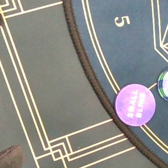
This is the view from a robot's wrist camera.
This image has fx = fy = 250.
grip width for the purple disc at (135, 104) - 0.047 m
